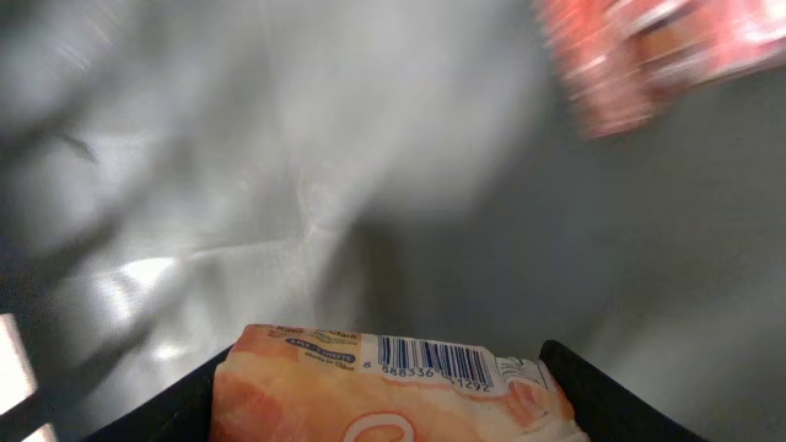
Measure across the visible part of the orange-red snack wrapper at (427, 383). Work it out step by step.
Real span ~ 6.2 cm
Opposite edges: (215, 383), (555, 383)
Span in pixels = 555 - 215 = 340 px
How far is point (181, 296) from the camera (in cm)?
11.6
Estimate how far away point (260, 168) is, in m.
0.109
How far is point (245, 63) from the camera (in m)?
0.104
